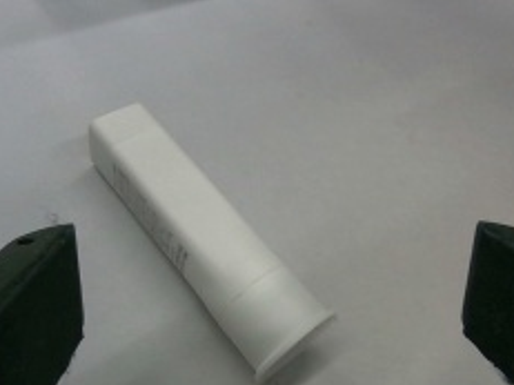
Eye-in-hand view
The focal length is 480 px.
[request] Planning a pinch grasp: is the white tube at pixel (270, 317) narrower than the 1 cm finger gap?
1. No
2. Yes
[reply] 1
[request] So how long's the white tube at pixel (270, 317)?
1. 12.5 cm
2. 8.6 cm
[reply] 2
